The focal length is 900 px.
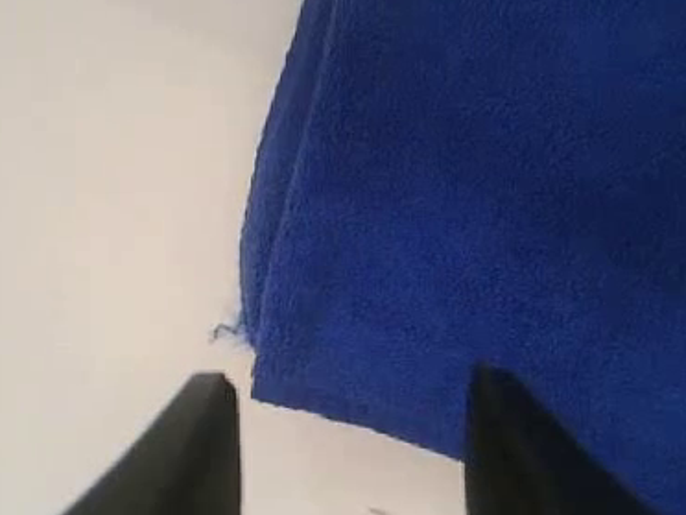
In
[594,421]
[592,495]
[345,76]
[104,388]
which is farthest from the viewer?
[104,388]

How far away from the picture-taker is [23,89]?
0.32 meters

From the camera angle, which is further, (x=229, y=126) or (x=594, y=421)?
(x=229, y=126)

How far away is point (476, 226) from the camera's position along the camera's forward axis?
0.735 feet

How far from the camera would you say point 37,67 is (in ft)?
1.04

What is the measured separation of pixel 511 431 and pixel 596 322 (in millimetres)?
116

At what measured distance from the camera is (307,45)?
253 mm

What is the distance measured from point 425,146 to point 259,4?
0.08 meters

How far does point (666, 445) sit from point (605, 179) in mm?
59

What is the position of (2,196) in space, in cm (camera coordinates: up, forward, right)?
(2.2, 32.1, -12.0)

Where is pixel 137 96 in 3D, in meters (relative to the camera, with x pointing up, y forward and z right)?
(0.052, 0.294, -0.067)

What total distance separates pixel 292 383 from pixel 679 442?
0.09 meters

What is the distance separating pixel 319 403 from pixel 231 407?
13.4 cm

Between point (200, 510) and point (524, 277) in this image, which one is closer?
point (200, 510)

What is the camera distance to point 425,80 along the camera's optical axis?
23.4 cm

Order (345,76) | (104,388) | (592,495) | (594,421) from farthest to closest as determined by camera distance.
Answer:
(104,388) > (345,76) > (594,421) > (592,495)

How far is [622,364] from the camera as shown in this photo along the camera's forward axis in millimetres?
205

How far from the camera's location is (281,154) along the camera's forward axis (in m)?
0.25

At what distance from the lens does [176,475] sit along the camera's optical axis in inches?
3.54

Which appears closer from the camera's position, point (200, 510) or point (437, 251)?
point (200, 510)

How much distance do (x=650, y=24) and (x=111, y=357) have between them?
187 millimetres

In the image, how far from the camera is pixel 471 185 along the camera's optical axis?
8.88 inches

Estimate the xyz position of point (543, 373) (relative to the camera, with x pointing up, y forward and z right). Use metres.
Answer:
(-0.027, 0.213, 0.046)
